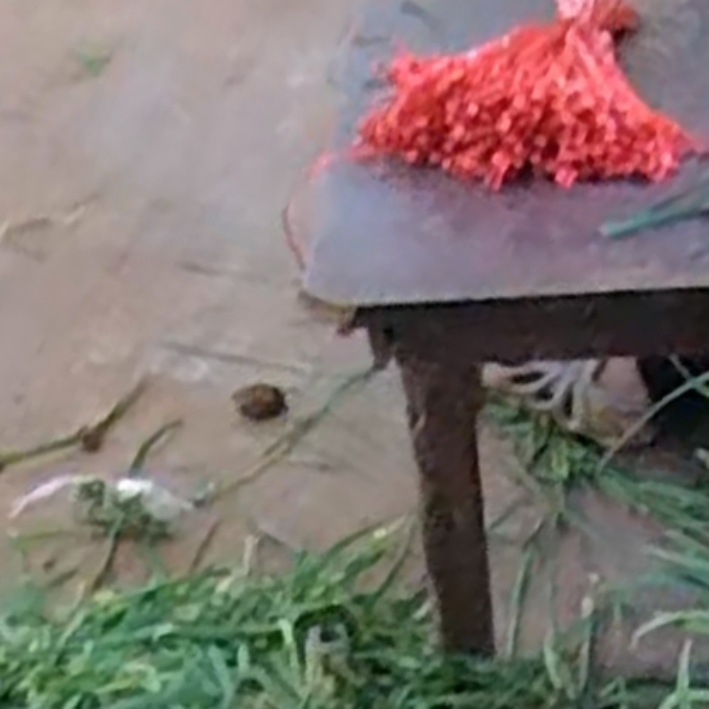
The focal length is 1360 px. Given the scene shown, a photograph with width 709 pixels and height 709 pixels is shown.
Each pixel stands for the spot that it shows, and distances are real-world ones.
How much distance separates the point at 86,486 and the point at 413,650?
1.204ft

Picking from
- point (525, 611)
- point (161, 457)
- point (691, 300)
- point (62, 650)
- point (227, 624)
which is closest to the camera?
point (691, 300)

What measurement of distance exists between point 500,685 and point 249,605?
0.678 ft

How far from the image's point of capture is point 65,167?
1.991m

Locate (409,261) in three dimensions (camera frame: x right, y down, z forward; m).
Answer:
(0.036, -0.059, 0.878)

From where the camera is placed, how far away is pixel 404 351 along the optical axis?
0.888 metres

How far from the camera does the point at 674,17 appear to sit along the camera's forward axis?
1160 millimetres

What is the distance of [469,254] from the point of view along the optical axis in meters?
0.871

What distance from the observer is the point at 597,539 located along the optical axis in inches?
47.45

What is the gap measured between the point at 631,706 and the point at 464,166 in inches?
17.25

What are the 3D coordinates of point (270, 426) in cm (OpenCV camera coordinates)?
(-8.4, 7.3, 138.7)

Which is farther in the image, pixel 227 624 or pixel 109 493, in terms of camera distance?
pixel 109 493

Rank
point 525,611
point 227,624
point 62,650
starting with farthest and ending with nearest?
point 525,611 > point 227,624 > point 62,650

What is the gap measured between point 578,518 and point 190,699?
0.485 m

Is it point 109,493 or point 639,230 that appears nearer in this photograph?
point 639,230

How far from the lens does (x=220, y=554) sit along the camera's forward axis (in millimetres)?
1255

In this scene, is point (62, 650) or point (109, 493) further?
point (109, 493)

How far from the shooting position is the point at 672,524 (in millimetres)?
1226

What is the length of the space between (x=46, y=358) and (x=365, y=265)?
727 millimetres

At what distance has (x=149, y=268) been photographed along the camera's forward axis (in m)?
1.614

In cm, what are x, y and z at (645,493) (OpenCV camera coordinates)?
(26.9, 12.8, 124.0)

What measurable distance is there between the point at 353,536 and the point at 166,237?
56.0 centimetres

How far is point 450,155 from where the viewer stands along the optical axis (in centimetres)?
95.1
